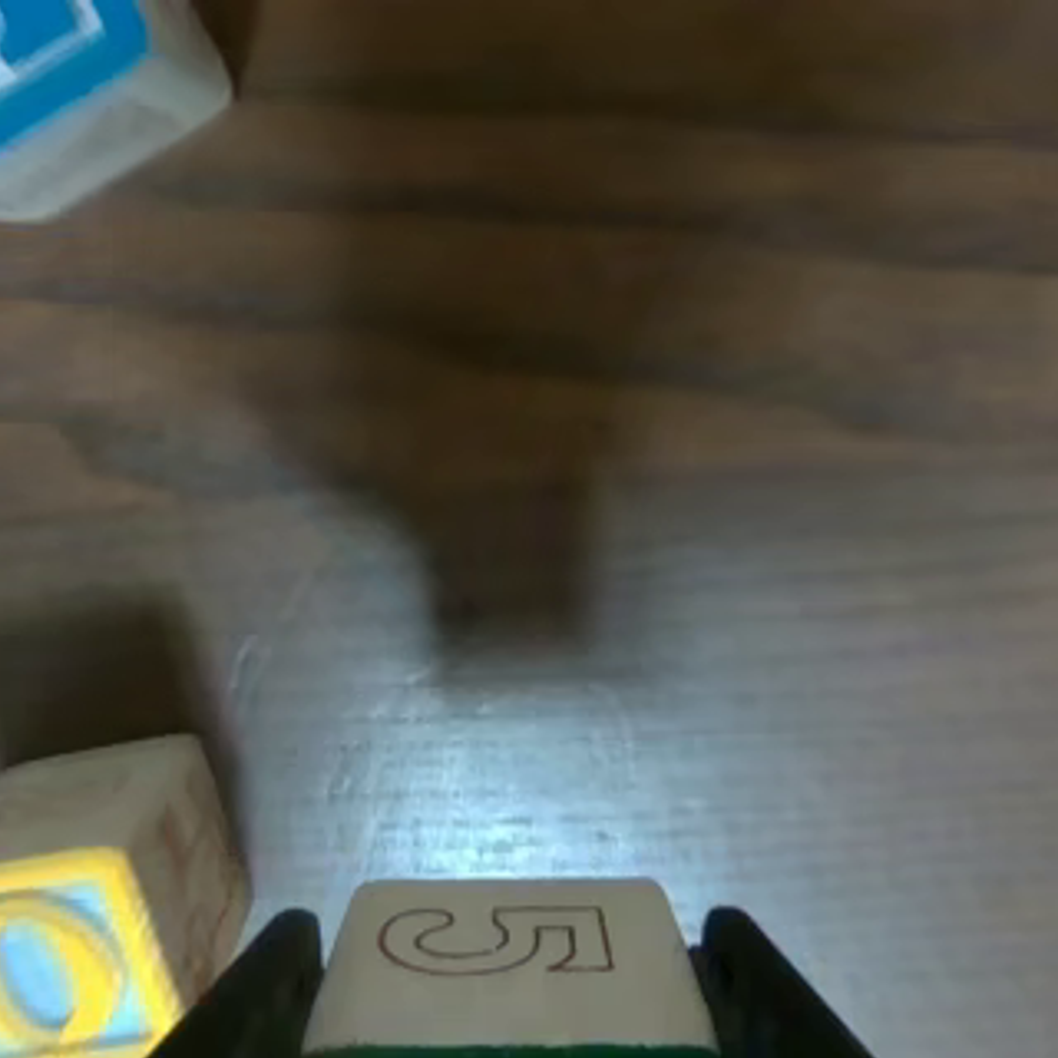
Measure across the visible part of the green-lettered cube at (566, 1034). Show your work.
Physical size ≈ 2.8 cm
Edges: (309, 1034), (712, 1034)
Size in the image = 712 − 309 = 403 px
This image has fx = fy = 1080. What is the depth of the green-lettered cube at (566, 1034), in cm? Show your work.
Distance from the camera = focal length × physical size ÷ size in the image = 1080 × 2.8 ÷ 403 = 7.5 cm
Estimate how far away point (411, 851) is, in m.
0.149
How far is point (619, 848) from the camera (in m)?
0.148
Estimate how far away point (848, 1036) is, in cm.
7.1
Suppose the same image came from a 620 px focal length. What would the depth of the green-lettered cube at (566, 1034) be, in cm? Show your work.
Distance from the camera = focal length × physical size ÷ size in the image = 620 × 2.8 ÷ 403 = 4.3 cm
